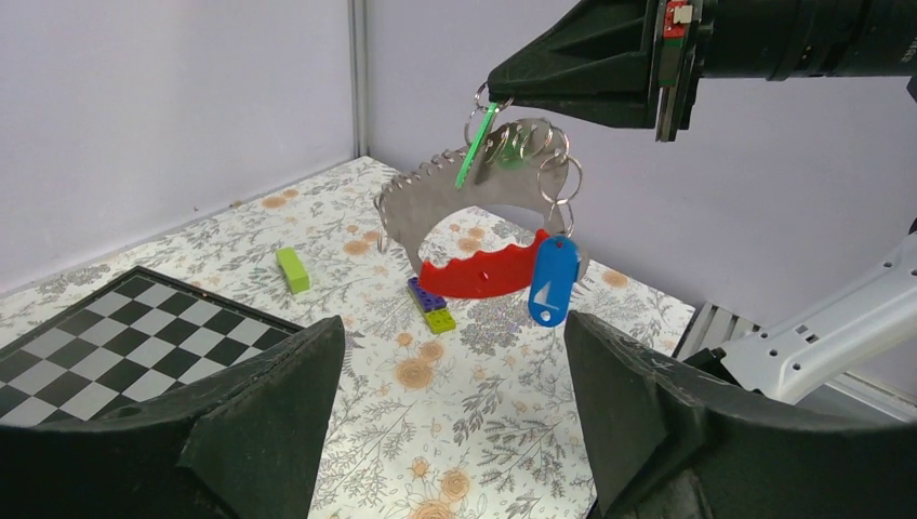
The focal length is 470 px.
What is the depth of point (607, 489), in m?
0.108
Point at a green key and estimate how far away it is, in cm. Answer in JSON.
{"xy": [469, 162], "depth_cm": 23.7}
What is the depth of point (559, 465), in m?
0.472
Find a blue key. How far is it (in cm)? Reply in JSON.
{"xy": [558, 256], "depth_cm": 21.6}
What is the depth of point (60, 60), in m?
0.550
